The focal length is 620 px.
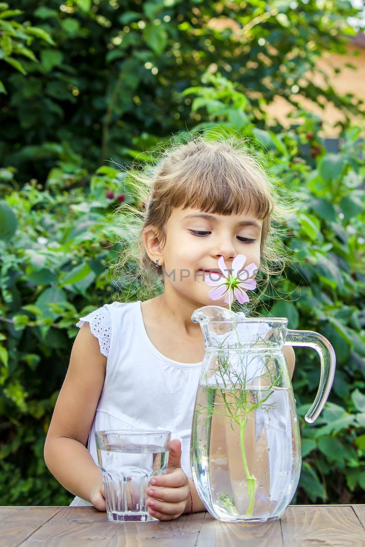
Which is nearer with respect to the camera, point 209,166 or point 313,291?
point 209,166

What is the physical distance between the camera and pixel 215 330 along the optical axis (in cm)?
86

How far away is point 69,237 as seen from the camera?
6.60 feet

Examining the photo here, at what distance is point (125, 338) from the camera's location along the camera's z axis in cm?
144

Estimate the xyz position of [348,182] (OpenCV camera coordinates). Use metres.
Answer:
(0.66, -0.36, 2.47)

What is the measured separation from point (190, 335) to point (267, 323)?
642 mm

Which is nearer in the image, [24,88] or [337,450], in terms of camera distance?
[337,450]

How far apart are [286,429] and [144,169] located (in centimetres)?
131

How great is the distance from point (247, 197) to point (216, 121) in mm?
1998

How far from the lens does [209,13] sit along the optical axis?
3.70m

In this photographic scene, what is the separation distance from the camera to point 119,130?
351 cm

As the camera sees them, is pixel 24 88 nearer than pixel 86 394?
No

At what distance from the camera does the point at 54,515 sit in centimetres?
92

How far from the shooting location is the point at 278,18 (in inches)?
140

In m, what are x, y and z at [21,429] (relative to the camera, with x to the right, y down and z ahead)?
(-0.59, 0.58, 2.29)

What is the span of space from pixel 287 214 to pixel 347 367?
79cm

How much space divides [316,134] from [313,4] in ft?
4.20

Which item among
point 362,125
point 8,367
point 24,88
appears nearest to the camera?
point 8,367

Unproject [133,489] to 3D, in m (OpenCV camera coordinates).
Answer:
(-0.07, 0.31, 0.90)

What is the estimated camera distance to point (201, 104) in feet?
8.54

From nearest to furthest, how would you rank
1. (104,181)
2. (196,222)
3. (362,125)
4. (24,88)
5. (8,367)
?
(196,222), (8,367), (104,181), (24,88), (362,125)

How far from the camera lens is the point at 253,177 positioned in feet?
4.57

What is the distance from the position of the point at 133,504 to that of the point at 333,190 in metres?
1.74
